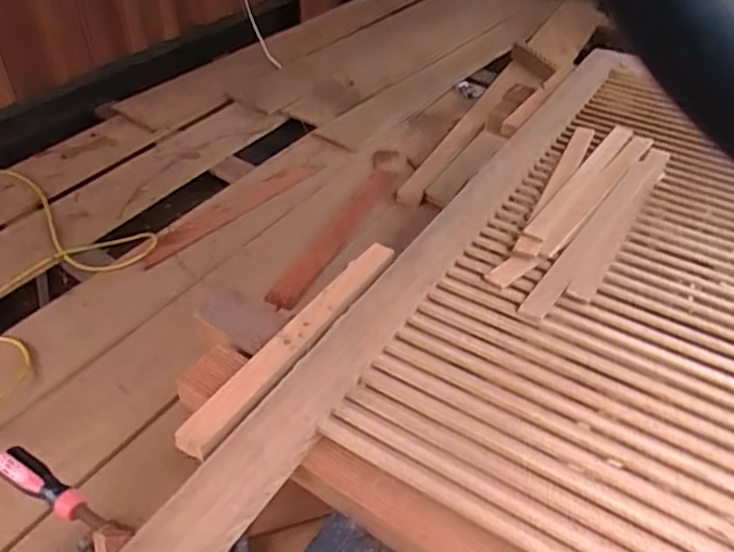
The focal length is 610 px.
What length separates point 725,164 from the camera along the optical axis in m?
0.999

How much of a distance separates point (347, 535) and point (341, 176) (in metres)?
1.213

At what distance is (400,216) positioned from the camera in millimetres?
1621

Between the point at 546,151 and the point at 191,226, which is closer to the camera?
the point at 546,151

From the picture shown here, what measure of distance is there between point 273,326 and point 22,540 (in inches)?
22.87

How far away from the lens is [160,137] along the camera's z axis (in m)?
1.746

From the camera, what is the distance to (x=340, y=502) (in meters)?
0.594

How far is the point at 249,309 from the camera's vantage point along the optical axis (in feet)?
2.490

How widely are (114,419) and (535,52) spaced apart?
1.962m

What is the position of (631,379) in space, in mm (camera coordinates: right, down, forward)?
(286, 112, 663)

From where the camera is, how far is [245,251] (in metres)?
1.428

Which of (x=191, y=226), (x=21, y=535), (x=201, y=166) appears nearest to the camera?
(x=21, y=535)

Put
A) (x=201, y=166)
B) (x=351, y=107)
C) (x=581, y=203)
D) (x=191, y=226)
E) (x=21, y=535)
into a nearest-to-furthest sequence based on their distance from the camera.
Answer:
(x=581, y=203) < (x=21, y=535) < (x=191, y=226) < (x=201, y=166) < (x=351, y=107)

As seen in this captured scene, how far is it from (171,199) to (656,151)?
1160mm

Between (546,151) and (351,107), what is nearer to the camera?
(546,151)

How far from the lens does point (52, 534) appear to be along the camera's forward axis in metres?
0.962

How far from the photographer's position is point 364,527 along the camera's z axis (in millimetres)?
594

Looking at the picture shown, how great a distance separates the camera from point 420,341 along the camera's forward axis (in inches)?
27.26

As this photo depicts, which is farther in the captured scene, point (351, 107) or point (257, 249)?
point (351, 107)

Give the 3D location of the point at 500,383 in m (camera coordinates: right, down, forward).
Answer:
(0.142, 0.114, 0.654)

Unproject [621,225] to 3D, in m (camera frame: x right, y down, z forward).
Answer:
(0.344, -0.068, 0.826)

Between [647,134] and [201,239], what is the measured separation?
3.195 ft

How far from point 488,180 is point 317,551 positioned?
22.34 inches
